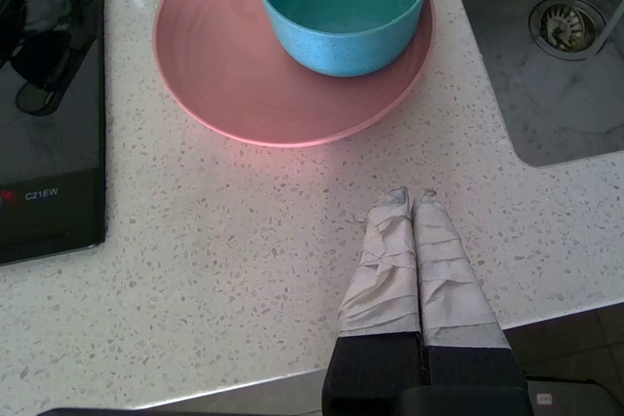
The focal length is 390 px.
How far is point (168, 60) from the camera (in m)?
0.281
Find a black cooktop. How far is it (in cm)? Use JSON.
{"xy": [39, 120], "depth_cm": 28.8}
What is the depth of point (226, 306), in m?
0.254
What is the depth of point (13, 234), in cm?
26.0
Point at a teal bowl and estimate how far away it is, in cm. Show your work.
Position in the image: (344, 42)
Edges: (278, 38), (411, 38)
Apparent size = 411 − 278 = 133 px
Physical size ≈ 9.4 cm
Distance = focal length × physical size ÷ apparent size = 390 × 9.4 ÷ 133 = 27.6 cm
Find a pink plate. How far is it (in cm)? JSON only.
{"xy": [236, 90], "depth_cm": 28.8}
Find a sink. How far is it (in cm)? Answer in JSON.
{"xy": [583, 108], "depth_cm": 30.3}
